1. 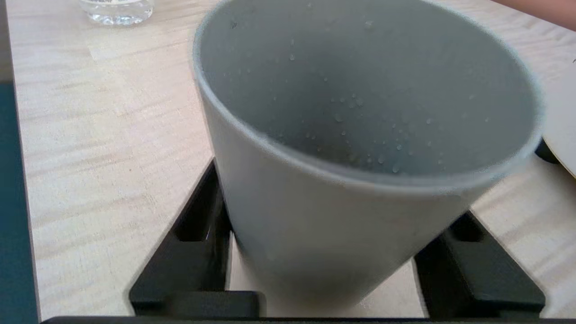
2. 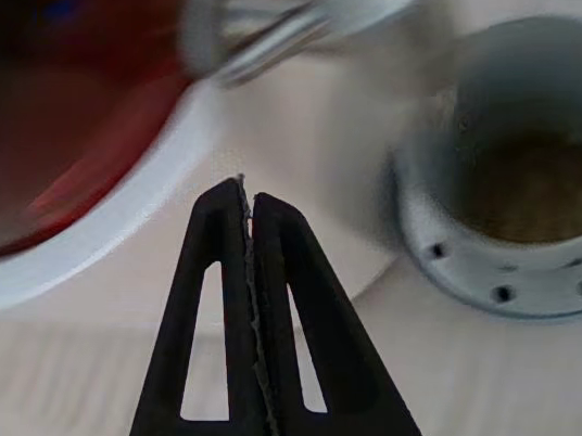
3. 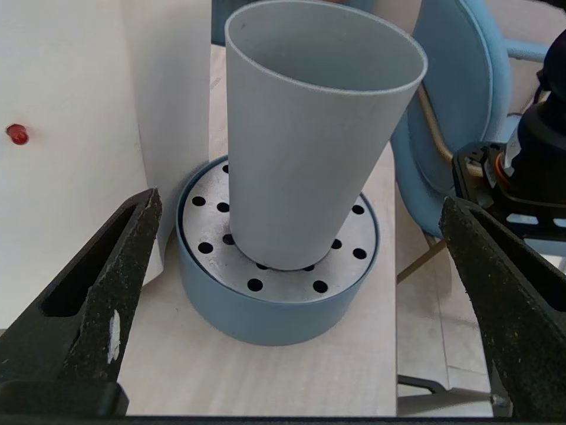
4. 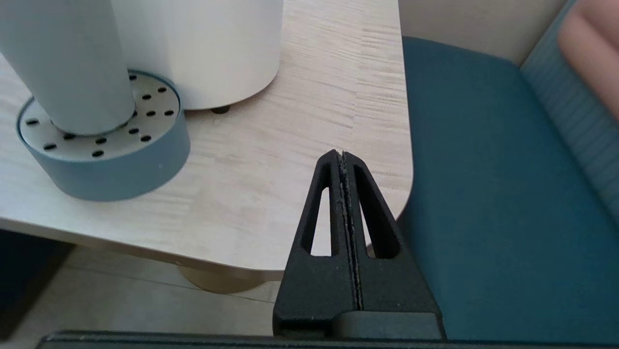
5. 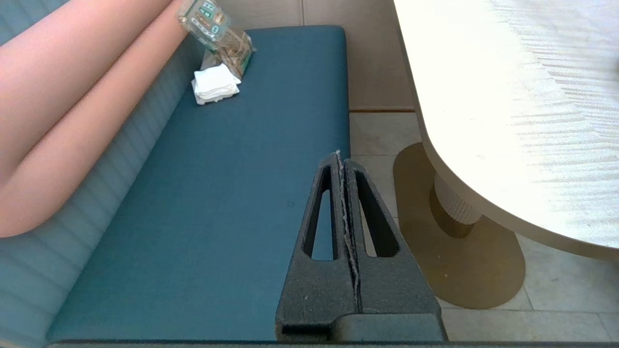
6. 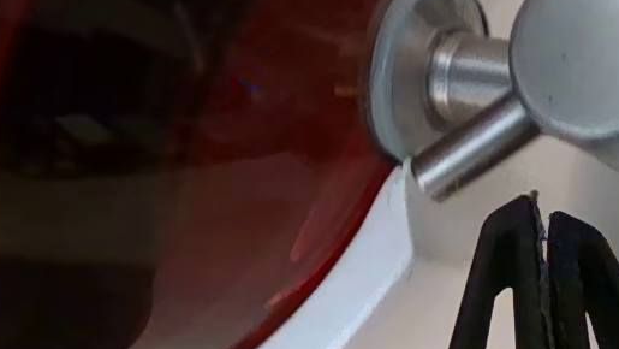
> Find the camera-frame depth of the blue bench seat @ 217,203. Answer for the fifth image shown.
70.4 cm
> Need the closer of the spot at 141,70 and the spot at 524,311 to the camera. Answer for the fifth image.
the spot at 141,70
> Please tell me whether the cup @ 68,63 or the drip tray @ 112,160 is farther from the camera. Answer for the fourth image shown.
the drip tray
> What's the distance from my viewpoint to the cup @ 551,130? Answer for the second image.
30.8 cm
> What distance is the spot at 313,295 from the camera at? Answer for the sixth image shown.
15.1 cm
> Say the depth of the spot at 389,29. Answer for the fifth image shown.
131.3 cm
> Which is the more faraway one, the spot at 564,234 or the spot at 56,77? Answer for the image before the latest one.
the spot at 56,77
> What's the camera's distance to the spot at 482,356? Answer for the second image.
37.5 cm
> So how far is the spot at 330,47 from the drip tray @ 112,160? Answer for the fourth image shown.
33.8 cm
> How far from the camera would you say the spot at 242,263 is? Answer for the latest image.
14.3 cm
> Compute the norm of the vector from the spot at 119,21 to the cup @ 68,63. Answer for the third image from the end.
8.5 cm
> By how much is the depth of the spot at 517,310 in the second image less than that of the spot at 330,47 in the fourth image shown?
12.1 cm
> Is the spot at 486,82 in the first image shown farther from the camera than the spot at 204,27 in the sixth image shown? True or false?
false
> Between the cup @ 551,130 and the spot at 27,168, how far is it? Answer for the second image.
22.1 cm
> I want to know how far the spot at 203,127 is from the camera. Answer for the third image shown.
24.3 cm
